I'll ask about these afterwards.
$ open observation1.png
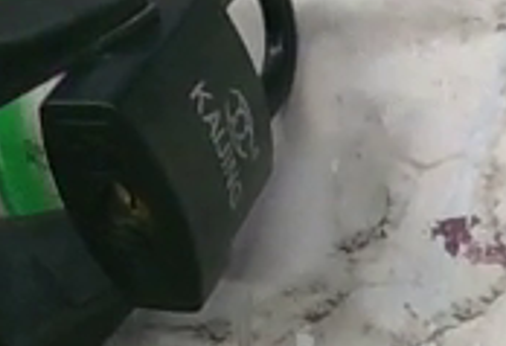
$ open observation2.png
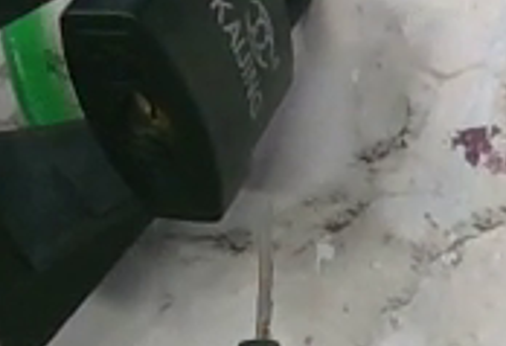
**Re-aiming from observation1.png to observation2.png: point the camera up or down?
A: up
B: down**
B

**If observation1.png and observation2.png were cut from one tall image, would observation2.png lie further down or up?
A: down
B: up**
A

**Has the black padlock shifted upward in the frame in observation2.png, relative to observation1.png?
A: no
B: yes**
B

